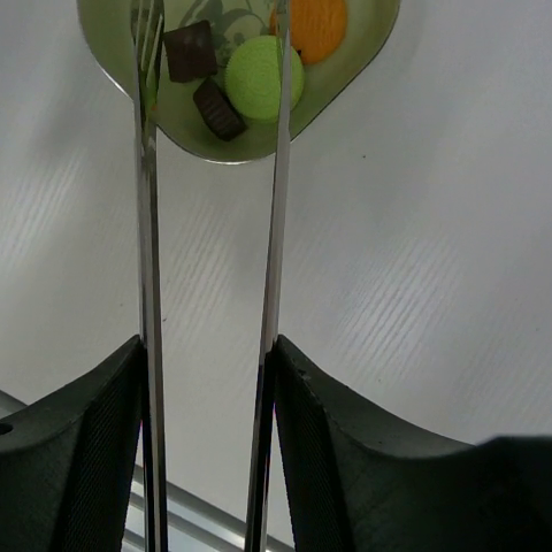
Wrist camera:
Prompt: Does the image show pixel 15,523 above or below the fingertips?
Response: Below.

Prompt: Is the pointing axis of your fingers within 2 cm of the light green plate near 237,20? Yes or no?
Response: No.

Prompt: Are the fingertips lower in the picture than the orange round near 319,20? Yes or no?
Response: Yes.

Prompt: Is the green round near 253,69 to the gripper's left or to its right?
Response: right

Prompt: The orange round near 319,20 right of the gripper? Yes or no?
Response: Yes.

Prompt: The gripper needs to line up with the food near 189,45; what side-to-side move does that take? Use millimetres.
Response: left: 11

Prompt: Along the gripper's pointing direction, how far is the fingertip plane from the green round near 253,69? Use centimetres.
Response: 15.9

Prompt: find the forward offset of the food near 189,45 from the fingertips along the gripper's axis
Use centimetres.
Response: 16.7

